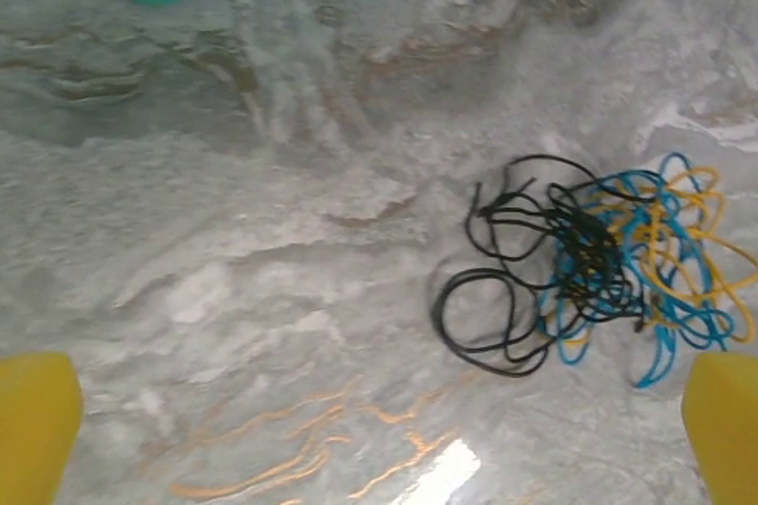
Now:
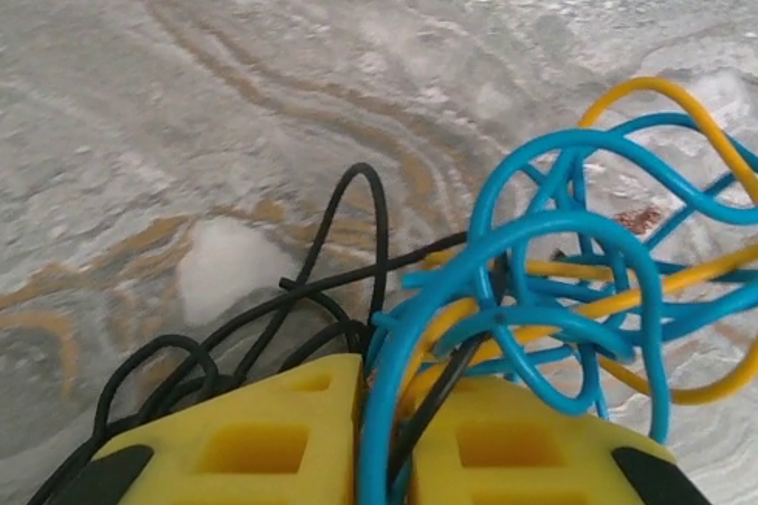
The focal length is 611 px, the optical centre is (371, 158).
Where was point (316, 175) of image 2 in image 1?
out of view
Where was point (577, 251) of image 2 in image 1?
hidden
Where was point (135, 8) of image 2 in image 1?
out of view
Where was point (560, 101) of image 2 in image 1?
[42, 348]
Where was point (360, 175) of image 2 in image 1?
out of view
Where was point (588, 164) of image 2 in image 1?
hidden
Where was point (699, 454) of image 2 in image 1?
out of view
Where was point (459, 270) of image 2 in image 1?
moved
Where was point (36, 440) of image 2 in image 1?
out of view
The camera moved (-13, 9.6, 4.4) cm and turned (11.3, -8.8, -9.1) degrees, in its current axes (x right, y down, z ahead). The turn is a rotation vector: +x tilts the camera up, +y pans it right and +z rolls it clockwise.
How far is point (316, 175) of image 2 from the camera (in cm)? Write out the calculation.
In image 1: out of view, so can't triangulate
Depth by eye ≈ 12.0 cm
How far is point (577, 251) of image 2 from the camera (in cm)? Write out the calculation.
In image 1: hidden, so can't triangulate
Depth by eye ≈ 13.3 cm
